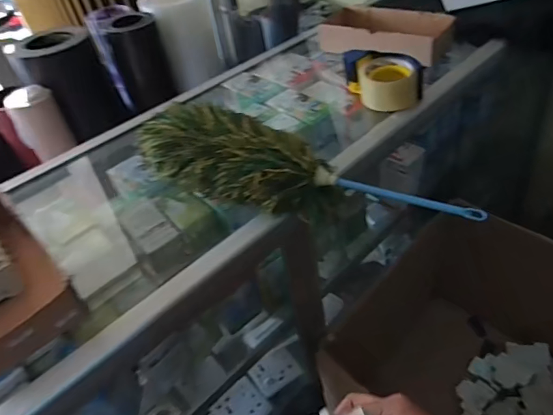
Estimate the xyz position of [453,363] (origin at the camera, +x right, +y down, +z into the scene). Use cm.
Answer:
(39.8, 34.8, 98.8)

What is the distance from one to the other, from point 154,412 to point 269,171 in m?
0.566

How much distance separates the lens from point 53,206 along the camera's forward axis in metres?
0.752

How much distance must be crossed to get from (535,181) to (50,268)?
1324 millimetres

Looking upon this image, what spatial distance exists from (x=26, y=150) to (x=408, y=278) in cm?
132.0

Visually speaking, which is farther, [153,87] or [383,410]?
[153,87]

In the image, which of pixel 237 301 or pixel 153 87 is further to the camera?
pixel 153 87

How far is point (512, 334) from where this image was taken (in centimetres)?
101.8

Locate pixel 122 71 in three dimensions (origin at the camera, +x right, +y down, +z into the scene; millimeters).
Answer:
(-536, -478, 1565)

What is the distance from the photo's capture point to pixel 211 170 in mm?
570

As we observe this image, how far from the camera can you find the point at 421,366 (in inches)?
38.70

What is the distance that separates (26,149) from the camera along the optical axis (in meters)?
1.559

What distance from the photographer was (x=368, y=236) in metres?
1.086

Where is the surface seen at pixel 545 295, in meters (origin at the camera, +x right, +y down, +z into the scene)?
(0.570, 0.186, 0.908)

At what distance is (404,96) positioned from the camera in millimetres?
692

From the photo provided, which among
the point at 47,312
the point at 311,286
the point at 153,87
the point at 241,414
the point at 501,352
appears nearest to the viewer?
the point at 47,312

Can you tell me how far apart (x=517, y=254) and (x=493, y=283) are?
10.8 cm

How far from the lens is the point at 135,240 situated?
2.215 feet

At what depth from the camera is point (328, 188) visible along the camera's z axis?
548mm

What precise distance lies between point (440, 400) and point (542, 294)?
314mm

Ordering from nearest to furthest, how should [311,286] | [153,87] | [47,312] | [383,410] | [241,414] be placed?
[383,410] < [47,312] < [311,286] < [241,414] < [153,87]

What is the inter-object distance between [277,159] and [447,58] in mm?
651

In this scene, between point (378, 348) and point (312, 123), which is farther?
point (378, 348)
